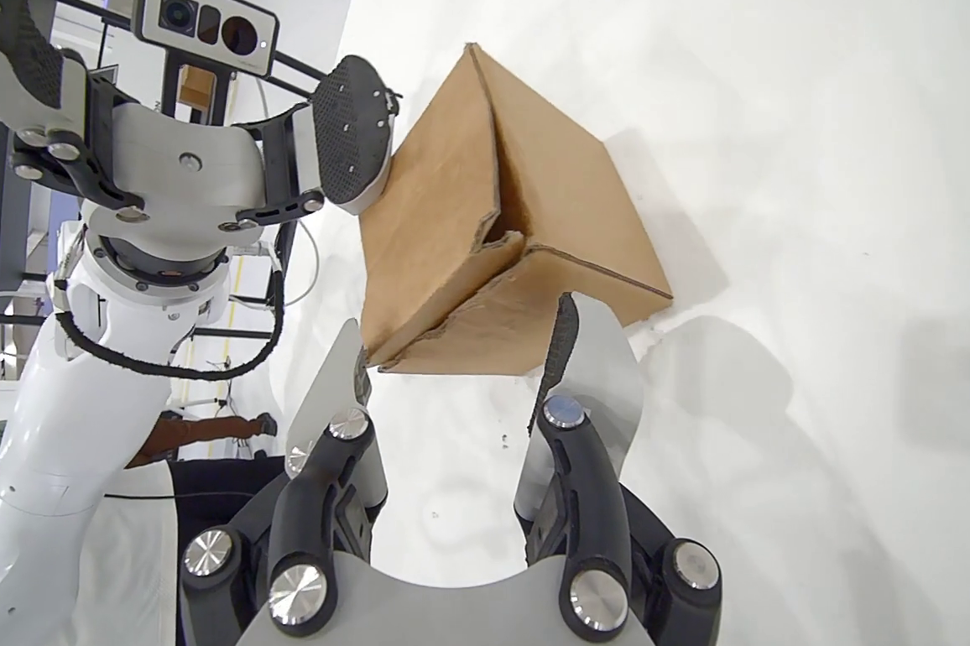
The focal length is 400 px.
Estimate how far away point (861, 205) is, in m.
0.11
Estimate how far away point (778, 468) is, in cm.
11.6
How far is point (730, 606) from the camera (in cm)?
12.2
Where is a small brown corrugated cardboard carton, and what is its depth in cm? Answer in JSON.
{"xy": [528, 201], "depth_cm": 10.8}
